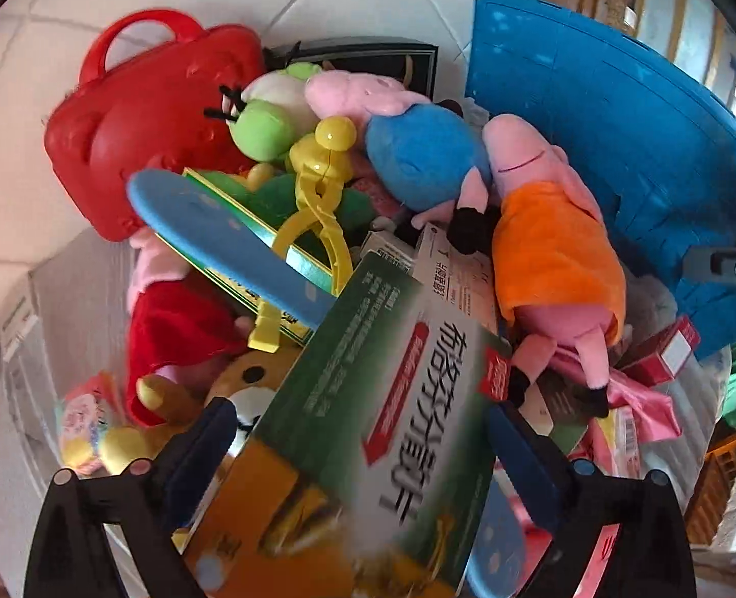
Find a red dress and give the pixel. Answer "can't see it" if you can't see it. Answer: column 175, row 325
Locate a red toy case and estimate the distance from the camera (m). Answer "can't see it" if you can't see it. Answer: column 150, row 121, 0.240 m
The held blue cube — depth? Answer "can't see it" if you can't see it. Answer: can't see it
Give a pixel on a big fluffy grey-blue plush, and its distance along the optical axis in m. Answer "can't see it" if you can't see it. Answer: can't see it
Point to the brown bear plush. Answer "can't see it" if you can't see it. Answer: column 252, row 381
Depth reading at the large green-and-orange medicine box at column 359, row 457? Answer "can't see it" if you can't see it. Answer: I'd estimate 0.084 m.
